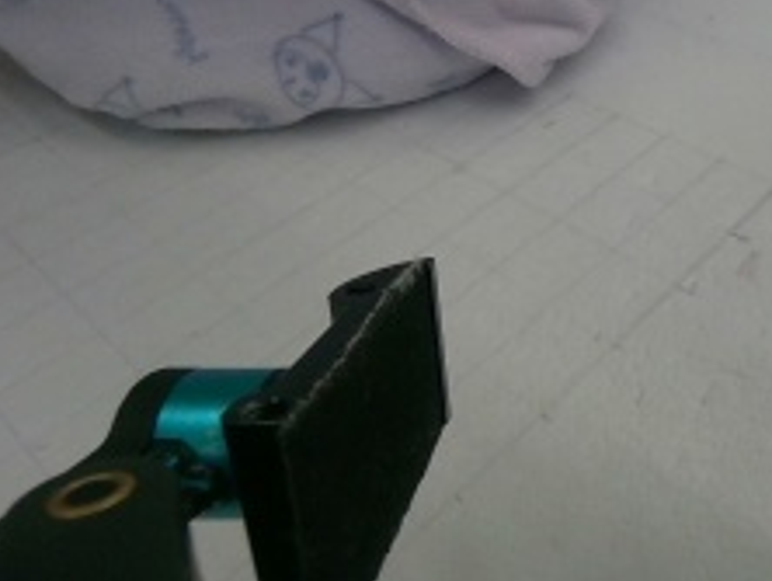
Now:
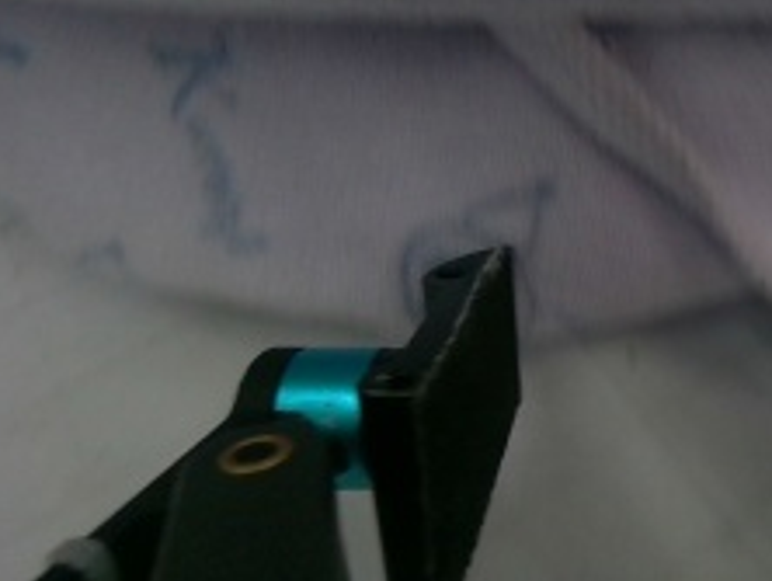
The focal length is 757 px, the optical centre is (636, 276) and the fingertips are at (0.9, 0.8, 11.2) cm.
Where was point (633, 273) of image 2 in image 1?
[390, 58]
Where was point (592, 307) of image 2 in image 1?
[375, 79]
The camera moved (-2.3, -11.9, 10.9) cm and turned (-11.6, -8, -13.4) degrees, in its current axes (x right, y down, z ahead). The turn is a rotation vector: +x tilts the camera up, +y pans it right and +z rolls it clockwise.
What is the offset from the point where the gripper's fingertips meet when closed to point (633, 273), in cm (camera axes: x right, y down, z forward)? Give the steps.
In image 1: (390, 58)
Lens distortion: small
Without the rotation = (390, 58) rotated by (11.6, 8, 13.4) degrees = (563, -153)
Disparity in y = -153 - 273 = -426 px
Pixels from centre = -153 - 276 = -429 px
Depth = (focal length × move down - pixels from centre × move ahead) / disparity = (757 × (-11.9) - (-429) × 10.9) / (-426) = (-9008.3 - (-4676.1)) / (-426) = -4332.2 / (-426) = 10.2 cm
Right of the camera = (x - centre x) × depth / focal length = (633 - 636) × 10.2 / 757 = 0.0 cm
Down from the camera = (y - centre y) × depth / focal length = (273 - 276) × 10.2 / 757 = 0.0 cm
Offset = (right, down, depth) - fingertips = (0.0, 0.0, 10.2) - (0.9, 0.8, 11.2) = (-0.9, -0.8, -1.0) cm
Between the fingers? maybe
